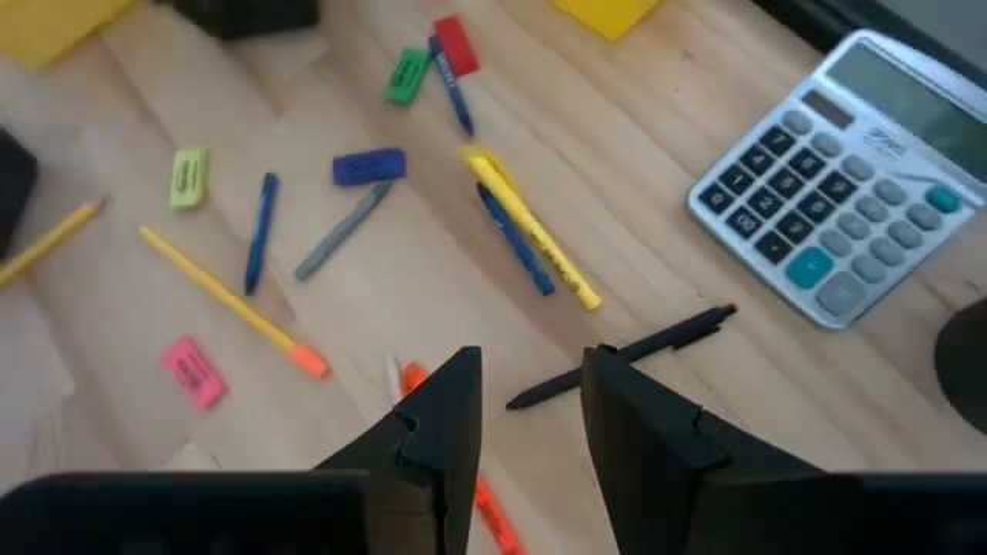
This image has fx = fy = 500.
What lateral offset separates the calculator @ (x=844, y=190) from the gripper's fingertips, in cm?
right 19.6 centimetres
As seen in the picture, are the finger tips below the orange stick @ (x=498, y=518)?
no
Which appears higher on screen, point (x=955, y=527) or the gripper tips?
the gripper tips
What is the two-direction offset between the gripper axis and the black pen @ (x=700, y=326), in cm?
right 11.2 centimetres, down 7.1 centimetres
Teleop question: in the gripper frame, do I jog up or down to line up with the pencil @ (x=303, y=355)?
down
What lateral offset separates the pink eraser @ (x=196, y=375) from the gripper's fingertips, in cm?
left 19.4 centimetres
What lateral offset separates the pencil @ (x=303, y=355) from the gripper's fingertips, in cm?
left 12.6 centimetres
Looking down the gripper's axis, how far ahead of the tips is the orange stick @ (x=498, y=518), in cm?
11.4 centimetres
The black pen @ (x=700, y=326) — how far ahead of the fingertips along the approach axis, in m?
0.168 metres
